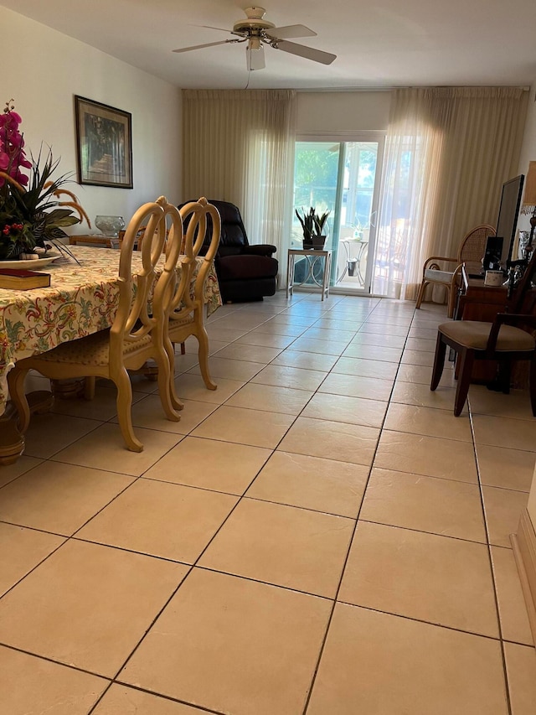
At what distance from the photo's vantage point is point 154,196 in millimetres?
6461

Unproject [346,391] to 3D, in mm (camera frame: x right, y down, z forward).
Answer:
(462, 198, 3123)

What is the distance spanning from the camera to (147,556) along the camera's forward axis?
1577 mm

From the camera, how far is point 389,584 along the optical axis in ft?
4.90

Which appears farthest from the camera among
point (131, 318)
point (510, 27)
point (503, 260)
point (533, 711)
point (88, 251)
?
point (503, 260)

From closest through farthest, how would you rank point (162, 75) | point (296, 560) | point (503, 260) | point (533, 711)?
point (533, 711)
point (296, 560)
point (503, 260)
point (162, 75)

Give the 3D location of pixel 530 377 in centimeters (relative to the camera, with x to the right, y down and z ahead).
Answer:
(142, 11, 287)

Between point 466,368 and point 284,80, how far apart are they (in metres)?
4.63

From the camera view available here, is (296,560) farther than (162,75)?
No

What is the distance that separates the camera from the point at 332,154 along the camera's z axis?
668 cm

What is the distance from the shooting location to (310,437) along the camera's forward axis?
244 cm

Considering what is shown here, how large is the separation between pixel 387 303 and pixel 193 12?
12.0 feet

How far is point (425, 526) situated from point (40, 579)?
1198 mm

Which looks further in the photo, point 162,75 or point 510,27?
point 162,75

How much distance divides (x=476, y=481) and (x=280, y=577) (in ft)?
3.25

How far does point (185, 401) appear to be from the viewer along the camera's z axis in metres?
2.83

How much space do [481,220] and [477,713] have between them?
5930 millimetres

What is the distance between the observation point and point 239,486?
1.98 metres

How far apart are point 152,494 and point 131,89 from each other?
512cm

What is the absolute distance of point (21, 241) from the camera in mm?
2086

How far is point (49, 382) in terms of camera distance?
10.4 ft

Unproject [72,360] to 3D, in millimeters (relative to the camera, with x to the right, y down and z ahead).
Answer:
(-783, 10, 2119)

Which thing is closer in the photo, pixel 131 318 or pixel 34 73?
pixel 131 318
